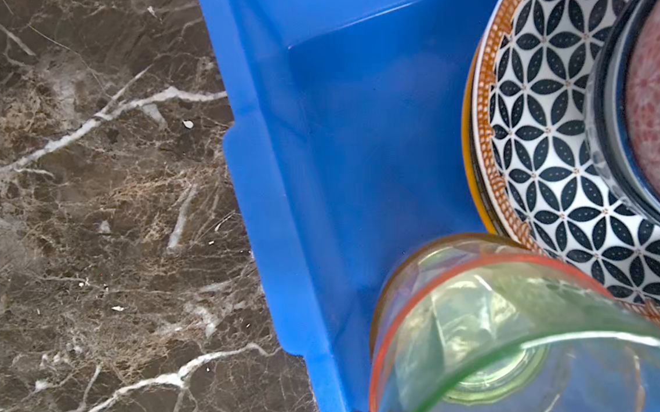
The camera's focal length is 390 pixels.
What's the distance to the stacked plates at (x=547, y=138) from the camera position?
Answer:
approximately 0.205 metres
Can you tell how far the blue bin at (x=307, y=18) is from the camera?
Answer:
approximately 0.227 metres
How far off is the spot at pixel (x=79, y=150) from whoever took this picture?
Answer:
approximately 0.276 metres
